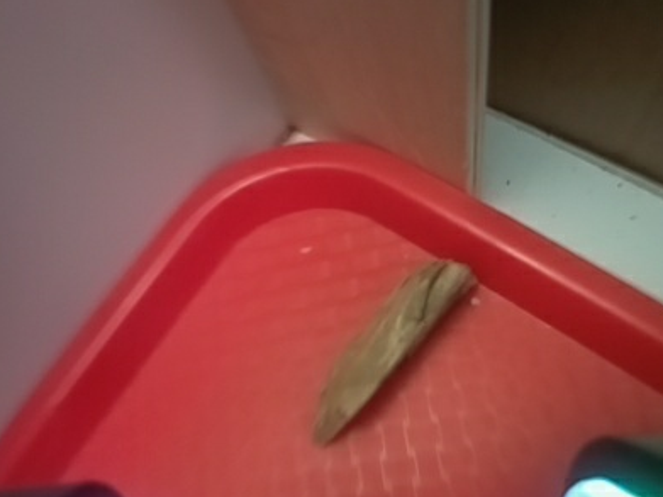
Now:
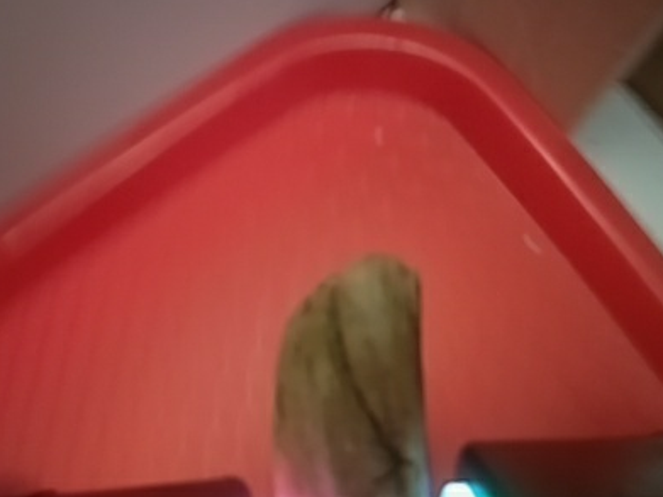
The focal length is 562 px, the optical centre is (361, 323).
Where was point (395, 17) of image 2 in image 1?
[293, 141]
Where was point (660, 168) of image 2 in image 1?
[584, 184]
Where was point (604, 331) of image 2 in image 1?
[576, 363]
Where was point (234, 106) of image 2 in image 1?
[170, 270]
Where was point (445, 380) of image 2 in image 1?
[432, 461]
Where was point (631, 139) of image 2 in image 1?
[546, 168]
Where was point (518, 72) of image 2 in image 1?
[405, 153]
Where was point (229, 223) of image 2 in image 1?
[196, 373]
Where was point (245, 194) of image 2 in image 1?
[203, 343]
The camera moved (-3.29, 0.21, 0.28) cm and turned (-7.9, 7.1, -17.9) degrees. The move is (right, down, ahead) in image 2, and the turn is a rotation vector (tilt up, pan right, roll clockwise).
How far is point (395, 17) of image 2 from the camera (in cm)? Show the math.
Same point in image 1: (293, 141)
Lens distortion: too large to triangulate
Estimated depth ~ 17.0 cm
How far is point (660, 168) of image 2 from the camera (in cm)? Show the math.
Same point in image 1: (584, 184)
Lens distortion: too large to triangulate
Estimated depth ~ 17.8 cm
